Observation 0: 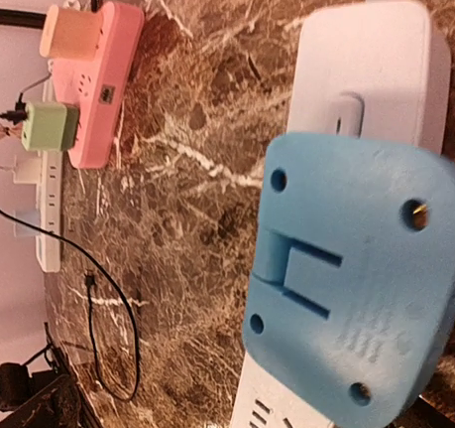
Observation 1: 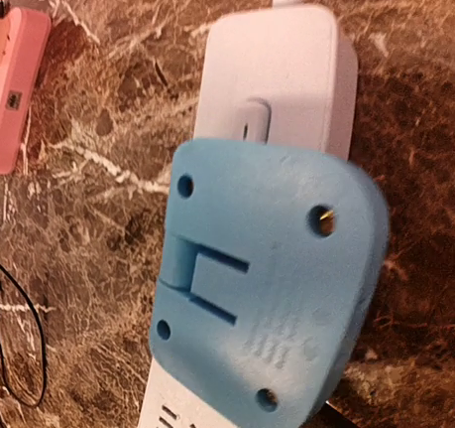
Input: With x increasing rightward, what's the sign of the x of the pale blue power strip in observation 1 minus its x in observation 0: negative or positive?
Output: Negative
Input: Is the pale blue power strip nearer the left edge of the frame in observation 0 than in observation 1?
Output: No
